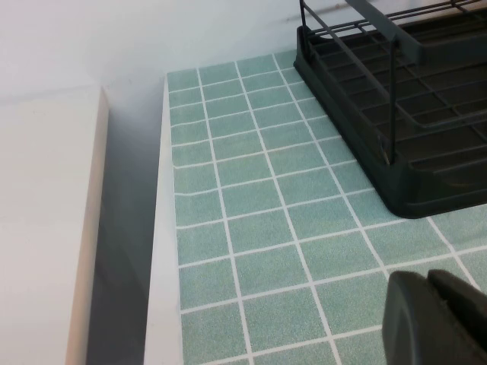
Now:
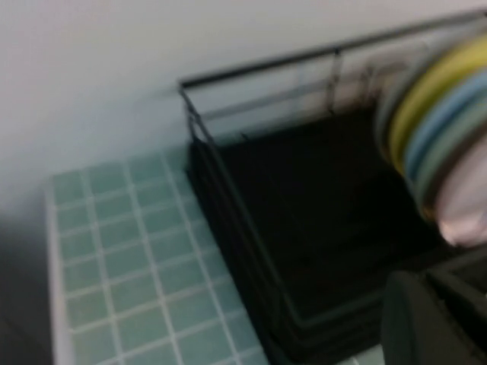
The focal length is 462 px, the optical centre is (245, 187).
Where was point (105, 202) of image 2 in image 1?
[216, 88]
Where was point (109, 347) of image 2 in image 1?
[209, 181]
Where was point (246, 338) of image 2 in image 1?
[355, 181]
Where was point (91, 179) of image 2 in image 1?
[205, 73]
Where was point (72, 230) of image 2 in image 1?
[183, 104]
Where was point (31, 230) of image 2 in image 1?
[146, 130]
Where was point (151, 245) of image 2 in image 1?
[258, 115]
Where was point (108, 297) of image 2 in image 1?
[212, 148]
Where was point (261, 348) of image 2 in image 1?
[372, 189]
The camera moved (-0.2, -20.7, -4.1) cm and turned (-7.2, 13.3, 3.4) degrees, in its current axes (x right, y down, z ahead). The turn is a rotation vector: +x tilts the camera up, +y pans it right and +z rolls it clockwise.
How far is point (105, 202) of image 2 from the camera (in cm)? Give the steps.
In image 1: (216, 88)
Lens distortion: small
With the camera's turn undone = (216, 88) rotated by (7.2, -13.3, -3.4) degrees = (93, 24)
Disparity in y = 24 - 202 = -178 px
Pixels from centre = 24 - 187 = -163 px
Depth = (focal length · move down - pixels from centre · move ahead) / disparity = (462 · (-20.7) - (-163) · (-4.1)) / (-178) = (-9563.4 - 668.3) / (-178) = -10231.7 / (-178) = 57.5 cm
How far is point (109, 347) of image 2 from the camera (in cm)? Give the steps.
In image 1: (209, 181)
Lens distortion: small
With the camera's turn undone = (209, 181) rotated by (7.2, -13.3, -3.4) degrees = (94, 126)
Disparity in y = 126 - 347 = -221 px
Pixels from centre = 126 - 187 = -61 px
Depth = (focal length · move down - pixels from centre · move ahead) / disparity = (462 · (-20.7) - (-61) · (-4.1)) / (-221) = (-9563.4 - 250.1) / (-221) = -9813.5 / (-221) = 44.4 cm
